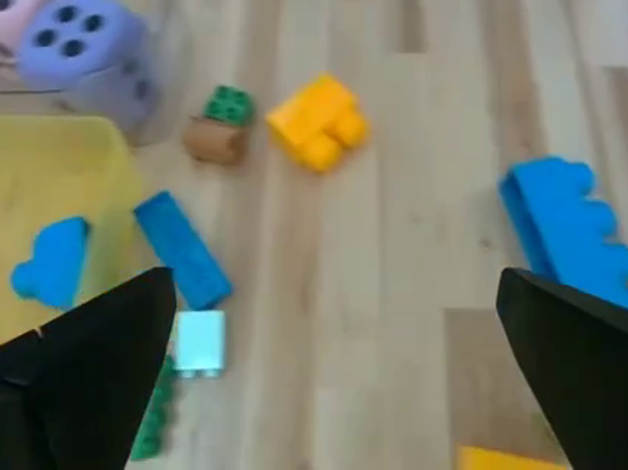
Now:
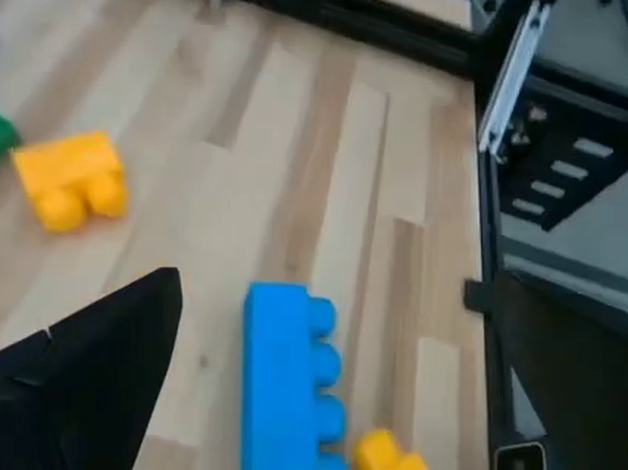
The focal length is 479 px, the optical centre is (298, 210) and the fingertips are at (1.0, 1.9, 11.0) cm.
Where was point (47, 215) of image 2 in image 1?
[314, 160]
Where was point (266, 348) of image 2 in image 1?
[549, 218]
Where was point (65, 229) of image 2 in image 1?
[327, 168]
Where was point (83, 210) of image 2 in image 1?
[339, 147]
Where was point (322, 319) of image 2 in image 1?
[584, 180]
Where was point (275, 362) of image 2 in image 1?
[561, 227]
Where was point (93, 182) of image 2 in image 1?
[340, 121]
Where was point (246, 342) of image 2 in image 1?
[524, 218]
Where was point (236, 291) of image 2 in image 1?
[489, 179]
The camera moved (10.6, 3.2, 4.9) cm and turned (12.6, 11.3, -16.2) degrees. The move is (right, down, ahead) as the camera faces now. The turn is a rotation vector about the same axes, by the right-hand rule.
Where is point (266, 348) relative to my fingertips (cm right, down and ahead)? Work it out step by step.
Same point in image 1: (549, 218)
Lens distortion: small
Without the rotation = (549, 218) rotated by (-12.6, -11.3, 16.2) degrees = (421, 375)
Parallax in x = 421 - 266 = 155 px
Pixels from centre = 421 - 298 = 123 px
Depth = (focal length * move right - pixels from centre * move ahead) / parallax = (479 * 10.6 - 123 * 4.9) / 155 = (5077.4 - 602.7) / 155 = 4474.7 / 155 = 28.9 cm
Right of the camera = (x - centre x) * depth / focal length = (266 - 298) * 28.9 / 479 = -1.9 cm
Down from the camera = (y - centre y) * depth / focal length = (348 - 210) * 28.9 / 479 = 8.3 cm
Offset = (right, down, depth) - fingertips = (-1.9, 8.3, 28.9) - (1.0, 1.9, 11.0) = (-2.9, 6.4, 17.9) cm
If I closed now, would that point be between the fingertips? no
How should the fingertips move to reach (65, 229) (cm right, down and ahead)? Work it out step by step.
Same point in image 1: (327, 168)
Lens distortion: small
Without the rotation = (327, 168) rotated by (-12.6, -11.3, 16.2) degrees = (229, 269)
Parallax in x = 229 - 65 = 164 px
Pixels from centre = 229 - 298 = -69 px
Depth = (focal length * move right - pixels from centre * move ahead) / parallax = (479 * 10.6 - (-69) * 4.9) / 164 = (5077.4 - (-338.1)) / 164 = 5415.5 / 164 = 33.0 cm
Right of the camera ≈ -16.2 cm
Down from the camera ≈ 1.4 cm
Offset = (right, down, depth) - fingertips = (-16.2, 1.4, 33.0) - (1.0, 1.9, 11.0) = (-17.2, -0.5, 22.0) cm
If I closed now, would that point be between the fingertips? no
